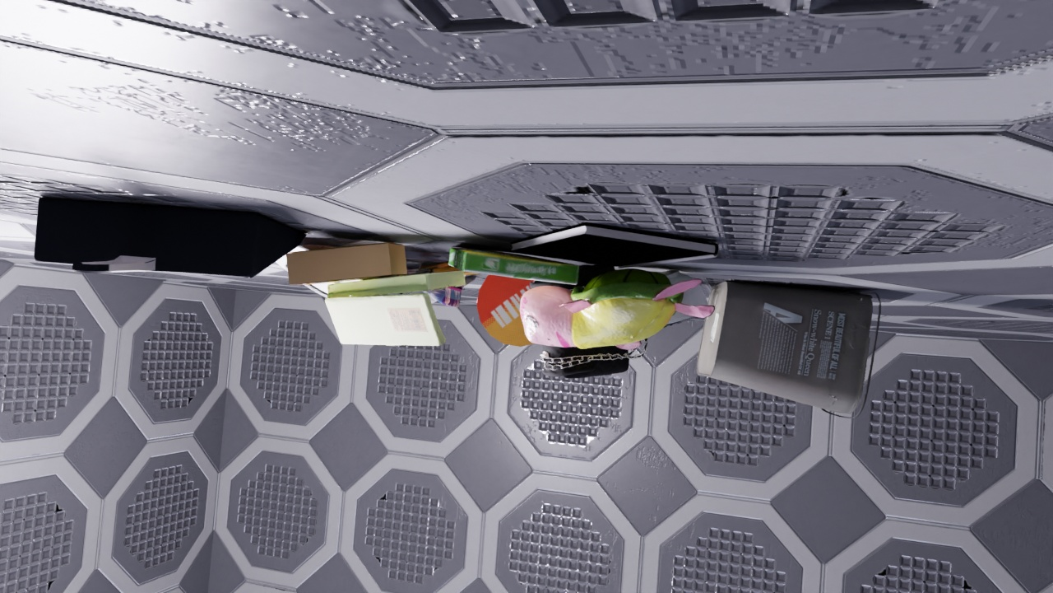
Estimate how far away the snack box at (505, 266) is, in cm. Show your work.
Edge pixels: (449, 257), (578, 274)
Real size ≈ 16.0 cm
Apparent size = √((578 − 449)² + (274 − 257)²) = 130 px
Focal length ≈ 750 px
Distance = focal length × real size / apparent size = 750 × 16.0 / 130 = 92.3 cm
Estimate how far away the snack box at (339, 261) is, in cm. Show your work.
Edge pixels: (287, 268), (406, 258)
Real size ≈ 15.0 cm
Apparent size = √((406 − 287)² + (268 − 258)²) = 119 px
Distance = focal length × real size / apparent size = 750 × 15.0 / 119 = 94.5 cm
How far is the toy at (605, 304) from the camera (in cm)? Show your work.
Edge pixels: (529, 341), (712, 305)
Real size ≈ 22.4 cm
Apparent size = √((712 − 529)² + (341 − 305)²) = 187 px
Distance = focal length × real size / apparent size = 750 × 22.4 / 187 = 89.8 cm
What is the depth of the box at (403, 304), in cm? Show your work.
Edge pixels: (326, 295), (463, 286)
Real size ≈ 17.1 cm
Apparent size = √((463 − 326)² + (295 − 286)²) = 137 px
Distance = focal length × real size / apparent size = 750 × 17.1 / 137 = 93.6 cm
